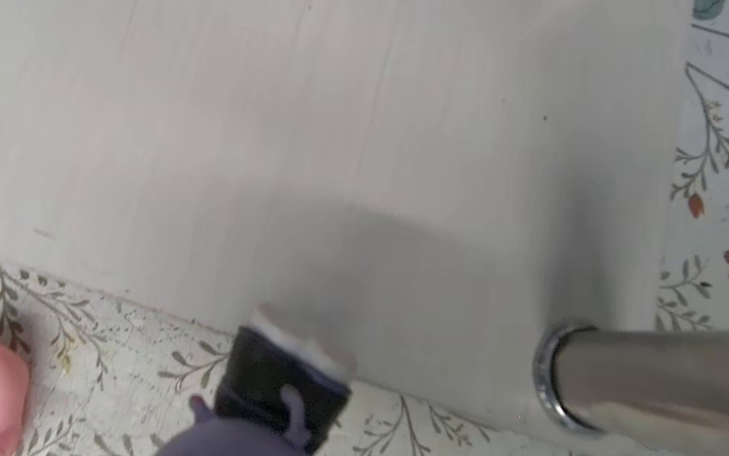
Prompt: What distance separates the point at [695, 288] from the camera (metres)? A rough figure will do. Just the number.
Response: 0.28

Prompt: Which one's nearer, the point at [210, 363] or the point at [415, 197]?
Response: point at [415, 197]

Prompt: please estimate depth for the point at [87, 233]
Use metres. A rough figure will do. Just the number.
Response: 0.13

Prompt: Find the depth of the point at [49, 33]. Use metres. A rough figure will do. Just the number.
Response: 0.14

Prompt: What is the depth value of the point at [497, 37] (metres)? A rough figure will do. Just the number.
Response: 0.18

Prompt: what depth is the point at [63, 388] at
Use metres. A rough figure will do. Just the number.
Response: 0.18

